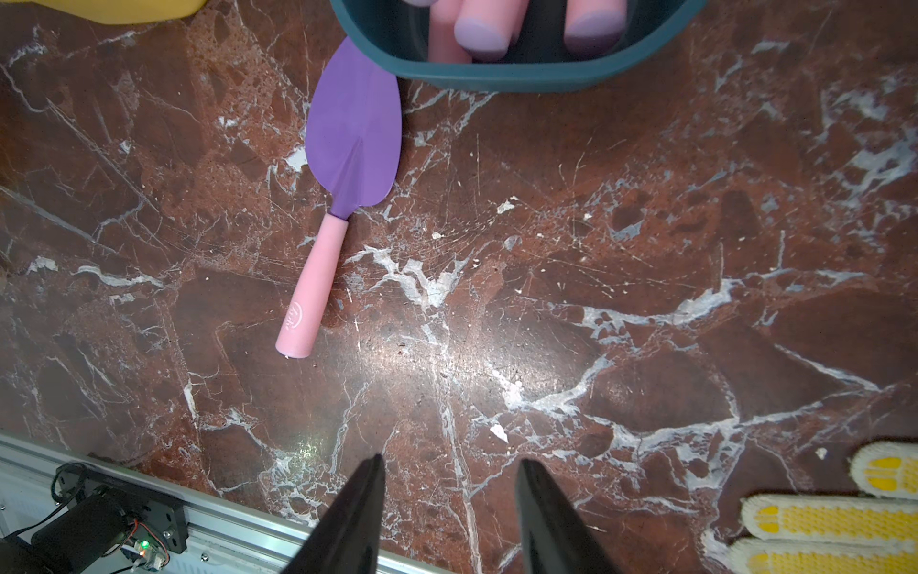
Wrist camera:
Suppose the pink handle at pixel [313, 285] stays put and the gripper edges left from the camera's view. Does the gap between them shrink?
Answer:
Yes.
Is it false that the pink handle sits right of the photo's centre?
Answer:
Yes.
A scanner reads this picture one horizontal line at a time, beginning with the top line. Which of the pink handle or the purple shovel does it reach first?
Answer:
The purple shovel.
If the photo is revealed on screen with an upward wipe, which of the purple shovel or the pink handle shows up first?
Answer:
The pink handle.
